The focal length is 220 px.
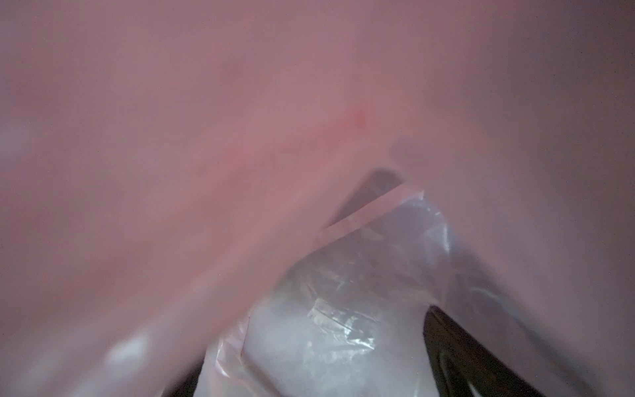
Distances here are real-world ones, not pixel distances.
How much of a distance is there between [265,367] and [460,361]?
5.04 inches

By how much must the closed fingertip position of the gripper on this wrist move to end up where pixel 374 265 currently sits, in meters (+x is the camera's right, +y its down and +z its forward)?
(0.036, -0.012, 0.033)

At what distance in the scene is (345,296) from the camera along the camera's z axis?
0.134m

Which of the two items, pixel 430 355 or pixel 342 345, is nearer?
pixel 430 355

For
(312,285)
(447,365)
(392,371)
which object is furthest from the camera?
(312,285)

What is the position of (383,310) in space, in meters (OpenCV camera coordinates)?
(0.038, 0.060, 0.122)

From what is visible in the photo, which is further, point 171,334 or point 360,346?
point 171,334

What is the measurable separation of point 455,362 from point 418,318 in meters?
0.040

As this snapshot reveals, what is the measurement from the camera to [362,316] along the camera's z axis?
127mm

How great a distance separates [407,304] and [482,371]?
55 mm

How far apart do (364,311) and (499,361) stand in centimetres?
7.1

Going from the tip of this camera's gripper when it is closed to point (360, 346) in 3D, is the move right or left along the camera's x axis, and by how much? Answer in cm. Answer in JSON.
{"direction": "right", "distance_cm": 2.8}

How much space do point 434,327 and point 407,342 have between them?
3.6cm

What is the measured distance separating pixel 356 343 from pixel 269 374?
2.65 inches

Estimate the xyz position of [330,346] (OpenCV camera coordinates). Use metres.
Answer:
(0.010, 0.087, 0.135)

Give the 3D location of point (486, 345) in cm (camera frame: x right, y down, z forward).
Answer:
(7.5, 6.2, 9.7)

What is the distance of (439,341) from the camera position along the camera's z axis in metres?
0.082

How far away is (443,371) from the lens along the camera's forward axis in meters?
0.081

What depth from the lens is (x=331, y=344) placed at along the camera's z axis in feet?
0.444

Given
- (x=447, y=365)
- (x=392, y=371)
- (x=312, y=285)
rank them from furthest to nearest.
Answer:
(x=312, y=285)
(x=392, y=371)
(x=447, y=365)

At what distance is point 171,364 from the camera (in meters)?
0.071

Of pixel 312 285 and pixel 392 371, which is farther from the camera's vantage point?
pixel 312 285

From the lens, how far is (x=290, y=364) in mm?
146

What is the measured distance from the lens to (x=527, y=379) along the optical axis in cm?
8.8

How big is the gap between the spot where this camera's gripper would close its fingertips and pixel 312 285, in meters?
0.052

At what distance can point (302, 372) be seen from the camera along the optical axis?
14.2 centimetres
